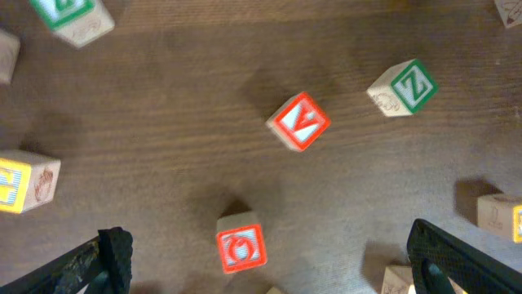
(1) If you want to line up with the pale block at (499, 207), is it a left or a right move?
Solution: Right for the pale block at (499, 207).
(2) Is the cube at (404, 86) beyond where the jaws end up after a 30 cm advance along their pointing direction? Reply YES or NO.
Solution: NO.
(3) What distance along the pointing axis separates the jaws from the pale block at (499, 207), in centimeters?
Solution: The pale block at (499, 207) is 10.5 cm ahead.
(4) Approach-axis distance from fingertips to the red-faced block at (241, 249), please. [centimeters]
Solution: Approx. 6.2 cm.
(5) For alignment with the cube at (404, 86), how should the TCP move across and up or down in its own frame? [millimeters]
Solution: The in-plane displacement from the gripper axis to the cube at (404, 86) amounts to 106 mm right and 27 mm up.
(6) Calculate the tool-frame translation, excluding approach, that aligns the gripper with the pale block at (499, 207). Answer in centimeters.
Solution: Move the gripper 20.0 cm right and 7.0 cm down.
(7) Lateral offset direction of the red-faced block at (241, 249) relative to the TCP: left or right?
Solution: Left, judging by the image.
